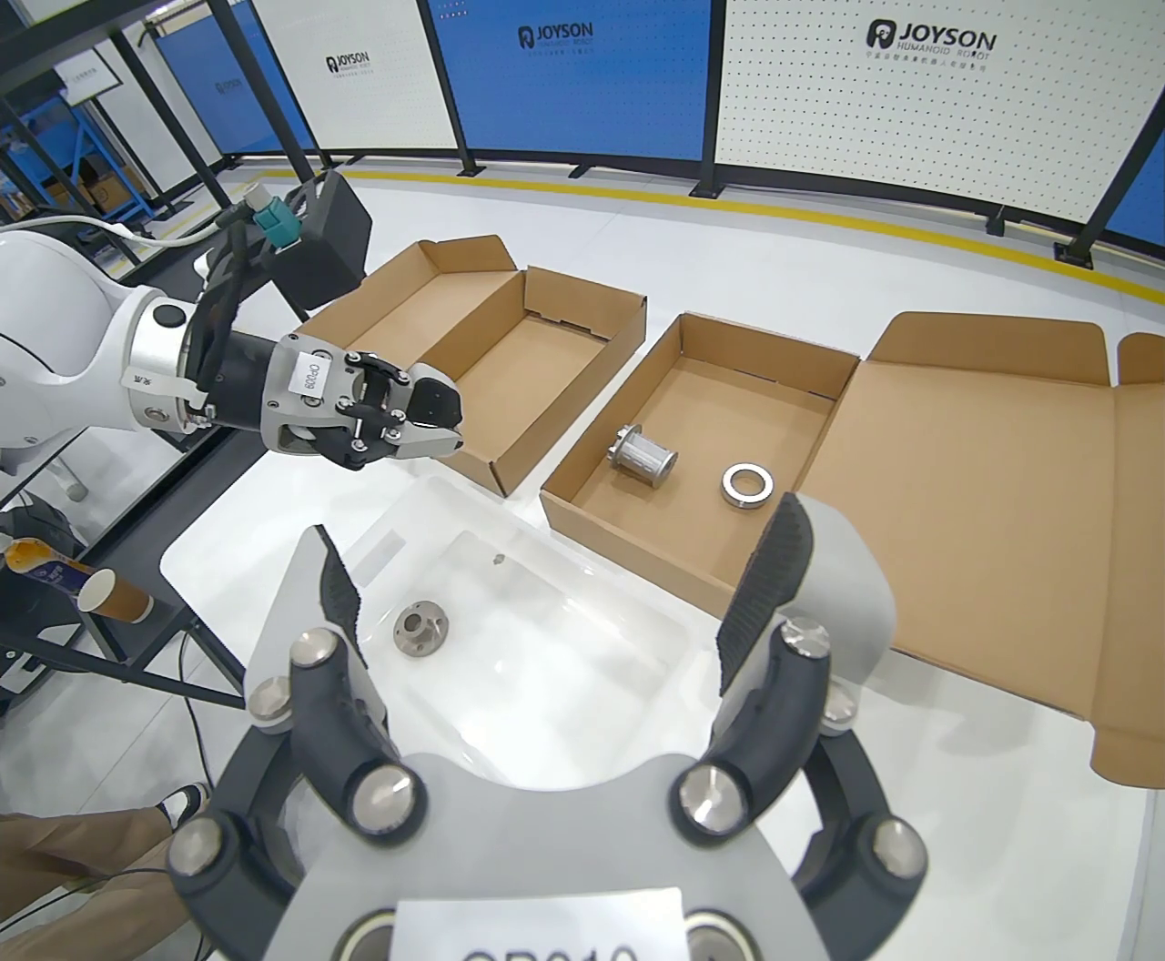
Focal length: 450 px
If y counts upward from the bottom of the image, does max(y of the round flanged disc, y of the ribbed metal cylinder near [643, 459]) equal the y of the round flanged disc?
No
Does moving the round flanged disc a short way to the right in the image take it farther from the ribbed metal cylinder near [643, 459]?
No
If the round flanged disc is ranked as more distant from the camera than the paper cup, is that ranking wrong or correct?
Wrong
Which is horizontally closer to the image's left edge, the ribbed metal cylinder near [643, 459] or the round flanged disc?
The round flanged disc
